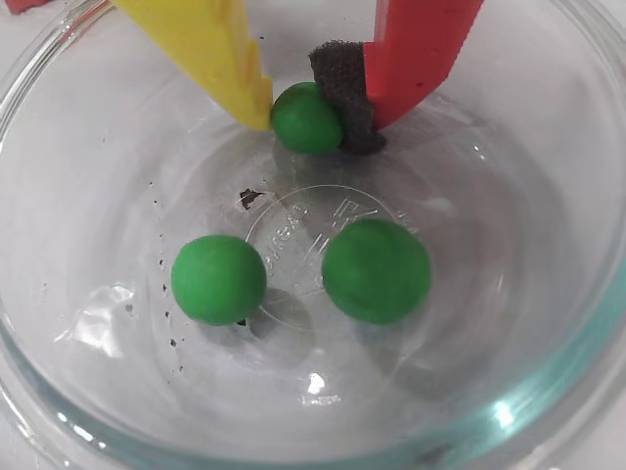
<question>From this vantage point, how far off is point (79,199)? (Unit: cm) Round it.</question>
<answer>10 cm</answer>
